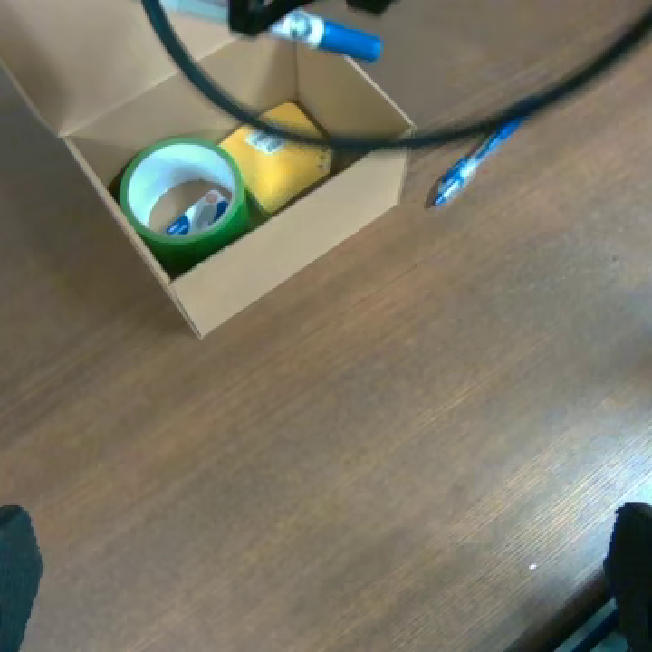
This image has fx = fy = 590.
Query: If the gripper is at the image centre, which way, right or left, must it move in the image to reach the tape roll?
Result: left
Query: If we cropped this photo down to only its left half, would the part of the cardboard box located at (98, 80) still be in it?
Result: yes
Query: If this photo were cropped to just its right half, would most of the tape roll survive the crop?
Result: no
